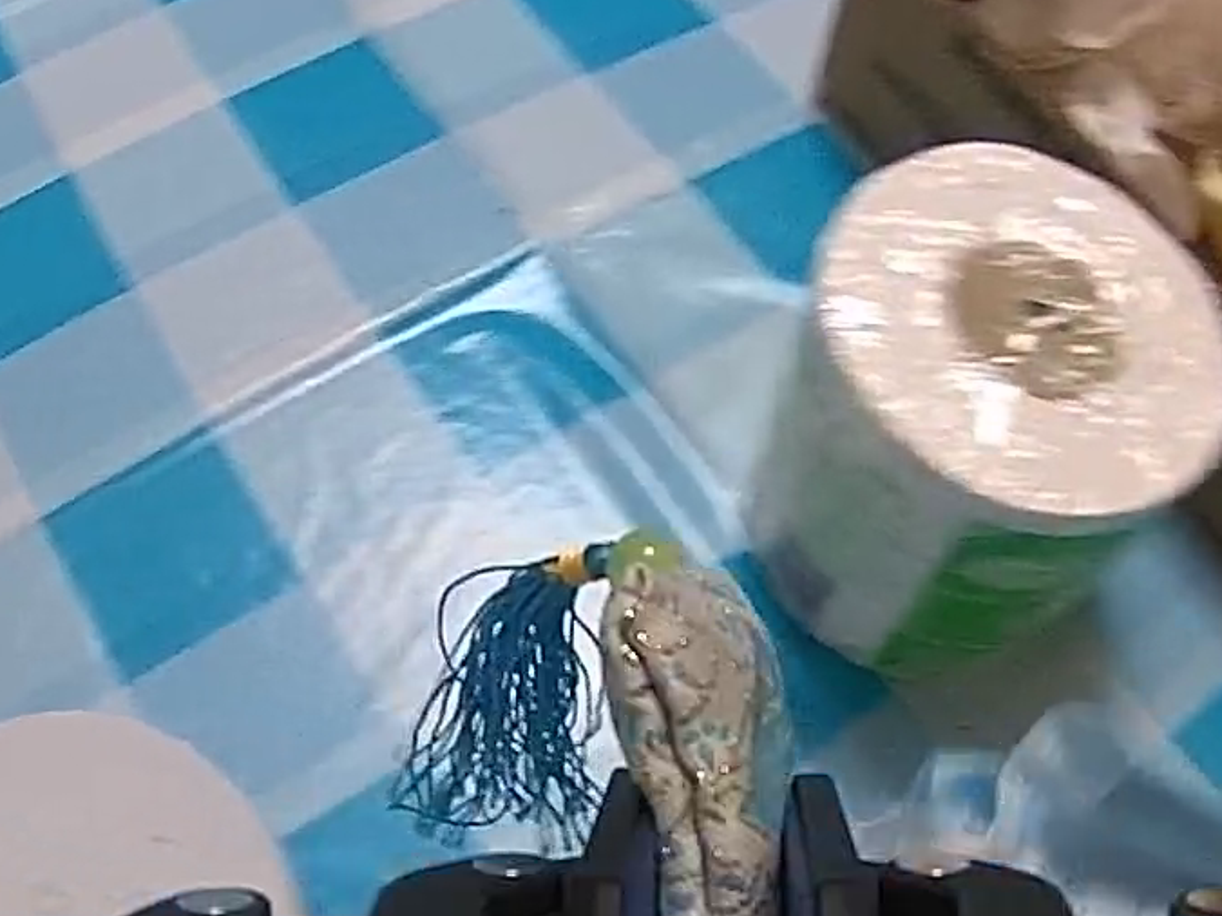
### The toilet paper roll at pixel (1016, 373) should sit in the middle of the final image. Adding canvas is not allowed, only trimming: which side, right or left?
left

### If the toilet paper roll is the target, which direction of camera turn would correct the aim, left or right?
right

